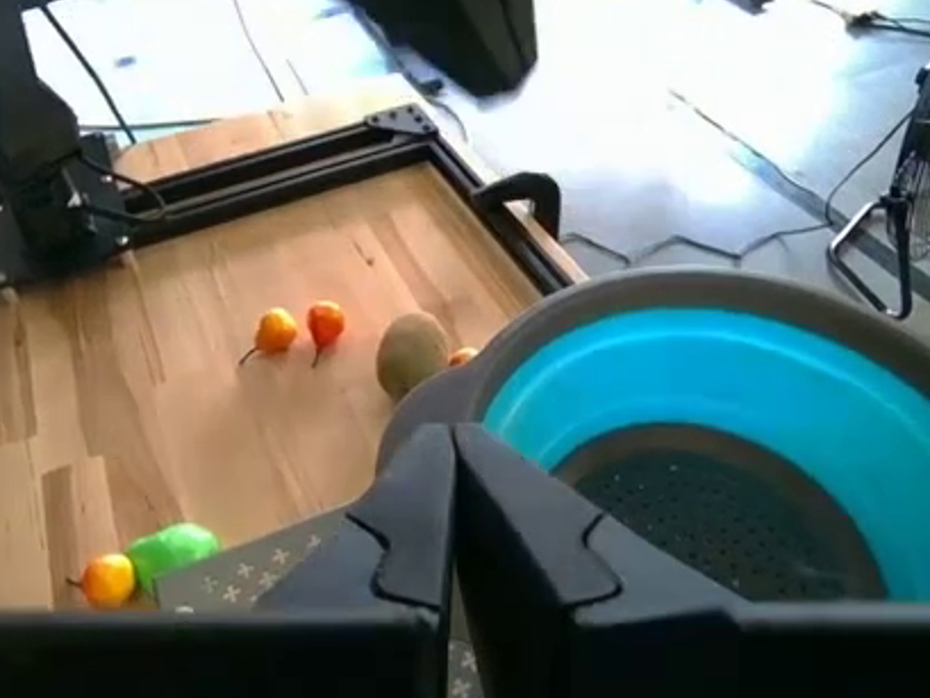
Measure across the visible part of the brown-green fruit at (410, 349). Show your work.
Physical size ≈ 5.6 cm
Opposite edges: (378, 374), (441, 328)
Size in the image = √((441 - 378)² + (374 - 328)²) = 78 px
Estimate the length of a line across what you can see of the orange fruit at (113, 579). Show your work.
Physical size ≈ 3.2 cm
Opposite edges: (80, 588), (133, 575)
Size in the image = √((133 - 80)² + (588 - 575)²) = 55 px
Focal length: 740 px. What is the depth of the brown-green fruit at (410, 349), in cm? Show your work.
Depth = focal length × physical size / size in the image = 740 × 5.6 / 78 = 53.1 cm
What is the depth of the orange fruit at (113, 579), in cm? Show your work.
Depth = focal length × physical size / size in the image = 740 × 3.2 / 55 = 43.1 cm
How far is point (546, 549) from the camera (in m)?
0.067
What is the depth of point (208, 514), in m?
0.491
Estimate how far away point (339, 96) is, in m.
0.852
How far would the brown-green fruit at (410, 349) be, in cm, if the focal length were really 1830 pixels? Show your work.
Depth = focal length × physical size / size in the image = 1830 × 5.6 / 78 = 131.4 cm
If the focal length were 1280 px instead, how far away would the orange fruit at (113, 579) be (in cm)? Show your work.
Depth = focal length × physical size / size in the image = 1280 × 3.2 / 55 = 74.5 cm
